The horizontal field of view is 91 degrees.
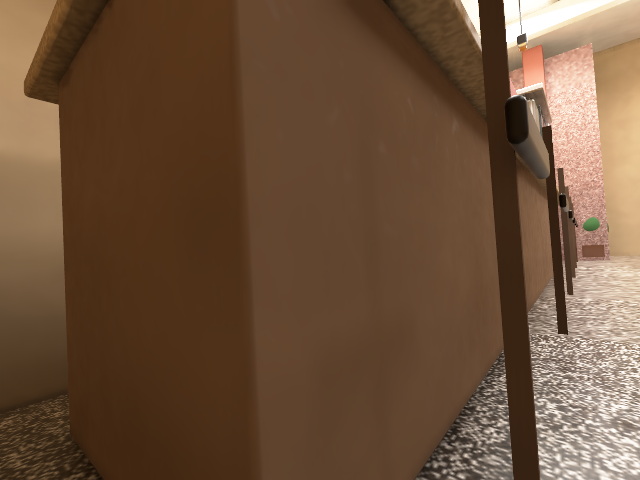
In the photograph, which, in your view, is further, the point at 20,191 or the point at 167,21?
the point at 20,191

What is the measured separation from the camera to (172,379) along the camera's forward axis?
1.443 feet

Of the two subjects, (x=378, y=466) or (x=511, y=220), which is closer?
(x=511, y=220)

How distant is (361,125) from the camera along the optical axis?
1.734 ft

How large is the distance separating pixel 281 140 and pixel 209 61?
12.1 centimetres

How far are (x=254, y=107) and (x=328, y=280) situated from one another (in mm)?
237

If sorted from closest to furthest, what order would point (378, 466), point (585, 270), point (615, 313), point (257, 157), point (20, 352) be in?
point (257, 157) → point (378, 466) → point (20, 352) → point (615, 313) → point (585, 270)

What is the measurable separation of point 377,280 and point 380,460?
11.41 inches

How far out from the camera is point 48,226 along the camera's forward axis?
1.093 metres

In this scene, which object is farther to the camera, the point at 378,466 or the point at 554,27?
the point at 554,27

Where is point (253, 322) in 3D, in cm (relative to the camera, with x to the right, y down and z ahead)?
(-7.1, 8.8, 33.3)

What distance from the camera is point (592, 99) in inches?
203.87

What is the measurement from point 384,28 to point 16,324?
137.1 cm

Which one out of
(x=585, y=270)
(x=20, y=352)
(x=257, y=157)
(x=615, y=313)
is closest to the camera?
(x=257, y=157)

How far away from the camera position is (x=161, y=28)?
1.461ft

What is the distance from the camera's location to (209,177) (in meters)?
0.370

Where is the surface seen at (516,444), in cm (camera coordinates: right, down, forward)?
(26.9, 28.0, 42.8)

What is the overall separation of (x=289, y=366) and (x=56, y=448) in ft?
2.719

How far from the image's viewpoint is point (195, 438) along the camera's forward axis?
40.1 cm

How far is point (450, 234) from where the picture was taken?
33.48 inches

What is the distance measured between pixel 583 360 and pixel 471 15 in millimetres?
5662

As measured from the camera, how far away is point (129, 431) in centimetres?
54.9

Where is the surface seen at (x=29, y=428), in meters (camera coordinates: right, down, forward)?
(-0.818, 0.531, 0.881)
